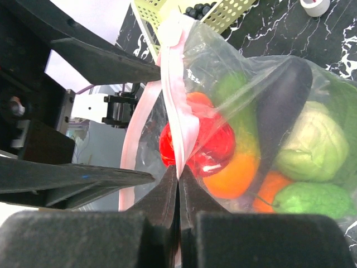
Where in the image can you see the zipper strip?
(172,84)

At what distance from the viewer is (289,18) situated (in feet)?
1.382

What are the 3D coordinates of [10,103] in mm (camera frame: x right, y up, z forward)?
(-122, 22, 176)

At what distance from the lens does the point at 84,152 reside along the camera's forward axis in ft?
3.009

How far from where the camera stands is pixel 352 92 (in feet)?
1.153

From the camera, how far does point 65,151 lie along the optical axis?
206mm

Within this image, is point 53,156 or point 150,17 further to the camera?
point 150,17

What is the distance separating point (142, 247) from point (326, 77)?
1.391 ft

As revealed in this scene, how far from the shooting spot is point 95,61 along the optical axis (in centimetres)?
20.2

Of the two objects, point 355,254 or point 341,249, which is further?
point 355,254

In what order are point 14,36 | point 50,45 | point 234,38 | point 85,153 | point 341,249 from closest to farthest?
point 341,249, point 14,36, point 50,45, point 234,38, point 85,153

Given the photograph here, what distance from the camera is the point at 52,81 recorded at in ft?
0.696

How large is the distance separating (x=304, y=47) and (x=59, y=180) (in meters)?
0.423

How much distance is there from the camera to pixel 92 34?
192 mm

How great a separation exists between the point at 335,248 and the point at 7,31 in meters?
0.205

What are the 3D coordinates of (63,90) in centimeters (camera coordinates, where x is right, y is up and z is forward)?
(-10.6, 4.0, 22.3)

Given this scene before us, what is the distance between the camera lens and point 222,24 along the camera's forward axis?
484mm

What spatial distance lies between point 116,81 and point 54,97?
5.7cm
